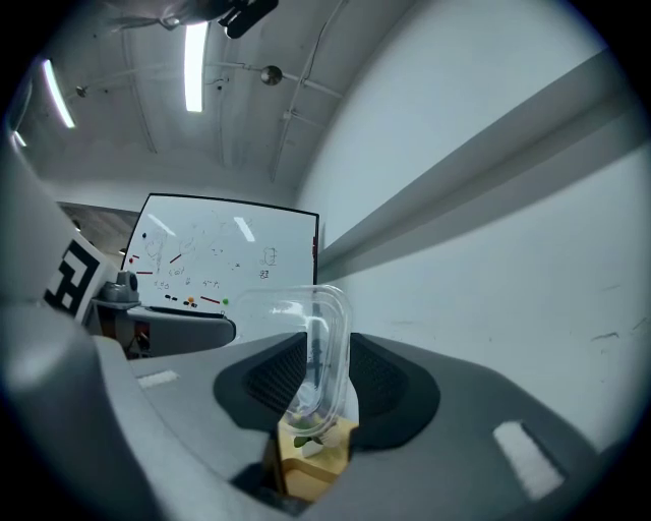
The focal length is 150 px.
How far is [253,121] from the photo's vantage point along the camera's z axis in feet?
4.961

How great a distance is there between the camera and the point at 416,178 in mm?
381

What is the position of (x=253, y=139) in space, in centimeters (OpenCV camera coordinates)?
(-108.6, -170.0, 178.2)

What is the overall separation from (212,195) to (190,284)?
1992 millimetres

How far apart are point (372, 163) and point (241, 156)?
8.132 ft

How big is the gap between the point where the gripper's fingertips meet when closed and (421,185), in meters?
0.498

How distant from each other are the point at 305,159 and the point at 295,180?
477 millimetres

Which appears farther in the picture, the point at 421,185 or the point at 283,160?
the point at 283,160

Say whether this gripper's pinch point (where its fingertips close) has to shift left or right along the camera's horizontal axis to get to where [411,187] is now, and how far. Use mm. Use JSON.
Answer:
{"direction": "right", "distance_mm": 263}

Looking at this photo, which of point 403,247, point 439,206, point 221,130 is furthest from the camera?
point 221,130

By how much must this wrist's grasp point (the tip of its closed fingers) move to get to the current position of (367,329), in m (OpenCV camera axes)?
(0.199, 0.303, 0.590)

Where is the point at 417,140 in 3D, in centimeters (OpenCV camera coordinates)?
(28.1, -36.5, 37.5)

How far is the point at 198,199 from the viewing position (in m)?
0.726

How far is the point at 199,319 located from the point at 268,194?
2585 mm

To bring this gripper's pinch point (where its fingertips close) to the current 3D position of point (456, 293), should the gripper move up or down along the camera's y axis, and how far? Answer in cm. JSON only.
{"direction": "down", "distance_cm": 5.7}

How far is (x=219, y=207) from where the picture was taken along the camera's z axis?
2.500 ft

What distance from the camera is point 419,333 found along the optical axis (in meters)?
0.454

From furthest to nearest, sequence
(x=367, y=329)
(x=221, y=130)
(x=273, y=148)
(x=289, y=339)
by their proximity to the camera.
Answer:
(x=273, y=148), (x=221, y=130), (x=367, y=329), (x=289, y=339)

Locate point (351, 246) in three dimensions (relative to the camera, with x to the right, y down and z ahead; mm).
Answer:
(134, -58, 886)

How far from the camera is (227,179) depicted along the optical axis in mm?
2056

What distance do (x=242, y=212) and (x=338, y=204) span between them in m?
0.558

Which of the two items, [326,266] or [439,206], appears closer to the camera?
[439,206]

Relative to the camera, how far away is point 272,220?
853 millimetres

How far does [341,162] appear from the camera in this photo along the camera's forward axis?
912 millimetres

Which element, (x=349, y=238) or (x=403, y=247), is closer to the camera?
(x=403, y=247)

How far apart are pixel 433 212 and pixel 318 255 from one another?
0.736 m

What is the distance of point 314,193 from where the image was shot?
53.37 inches
